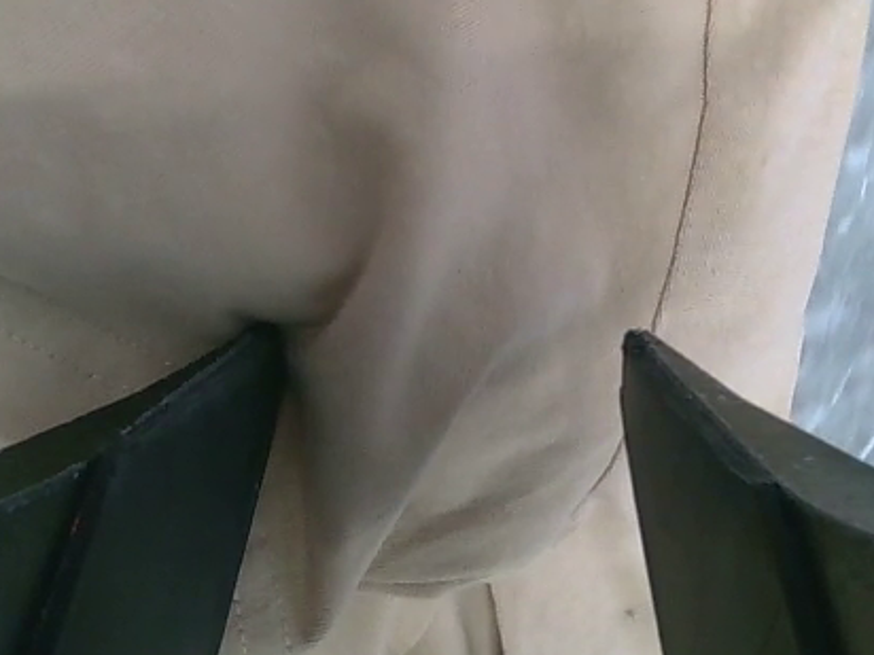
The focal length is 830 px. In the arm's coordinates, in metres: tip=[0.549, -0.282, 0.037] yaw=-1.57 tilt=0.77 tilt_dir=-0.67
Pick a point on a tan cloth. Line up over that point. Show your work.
Tan cloth: at (433, 51)
Spot straight below the gripper: (434, 339)
Error right in the picture ≈ 0.002 m
Error up in the picture ≈ 0.051 m
Picture right, in the arm's axes = (cos(yaw), sin(yaw)) = (cos(-1.57), sin(-1.57)) = (0.001, -1.000)
Picture up, in the arm's axes = (-sin(yaw), cos(yaw)) = (1.000, 0.001)
Move = error right × picture right + error up × picture up = 0.002 × (0.001, -1.000) + 0.051 × (1.000, 0.001) = (0.051, -0.002) m
Target = tip + move = (0.549, -0.282) + (0.051, -0.002) = (0.600, -0.284) m
Length of the move = √(0.051² + (-0.002)²) = 0.051 m
Lined up before moving (within 0.02 m)? 0.051 ≥ 0.02, so no
